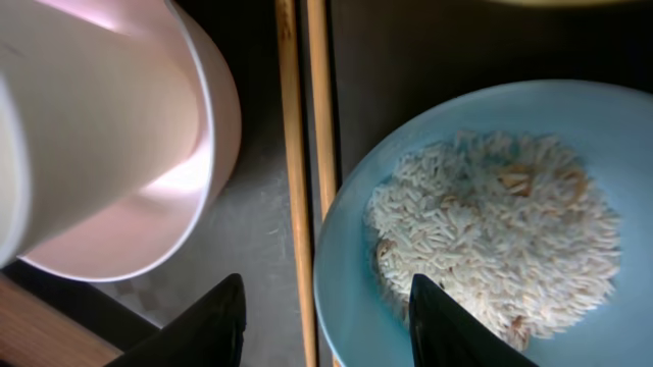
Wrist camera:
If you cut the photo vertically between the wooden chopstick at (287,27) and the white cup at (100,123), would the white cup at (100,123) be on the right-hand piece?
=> no
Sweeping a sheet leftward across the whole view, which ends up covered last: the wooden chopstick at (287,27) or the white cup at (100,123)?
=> the white cup
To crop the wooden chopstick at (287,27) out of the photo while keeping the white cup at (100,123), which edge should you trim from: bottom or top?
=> top
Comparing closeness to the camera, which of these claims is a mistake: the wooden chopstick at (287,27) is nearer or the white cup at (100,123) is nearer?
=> the wooden chopstick is nearer
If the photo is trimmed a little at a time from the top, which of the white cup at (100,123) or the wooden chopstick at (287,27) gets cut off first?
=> the wooden chopstick
